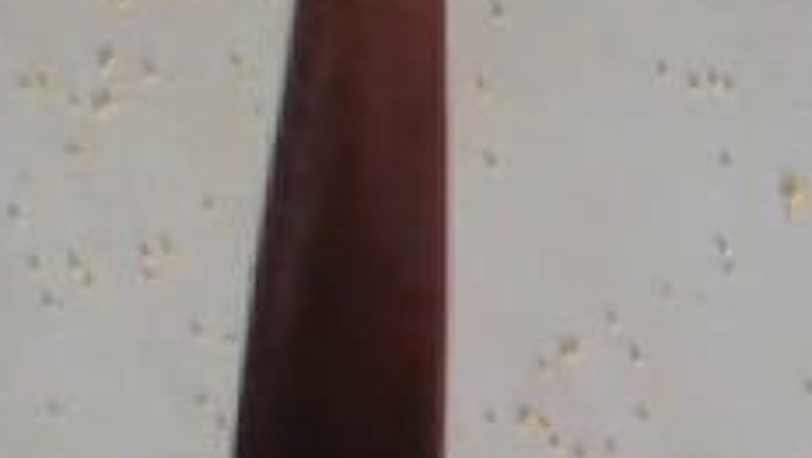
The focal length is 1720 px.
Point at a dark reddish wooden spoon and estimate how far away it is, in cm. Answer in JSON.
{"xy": [337, 452], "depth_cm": 10.6}
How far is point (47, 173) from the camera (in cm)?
28.3
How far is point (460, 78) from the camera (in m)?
0.291
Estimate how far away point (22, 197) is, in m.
0.284
